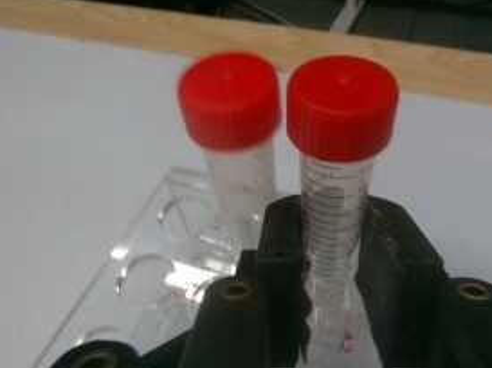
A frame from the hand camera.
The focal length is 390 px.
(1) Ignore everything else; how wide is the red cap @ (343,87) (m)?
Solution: 0.016
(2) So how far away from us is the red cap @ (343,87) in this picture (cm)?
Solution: 5.9
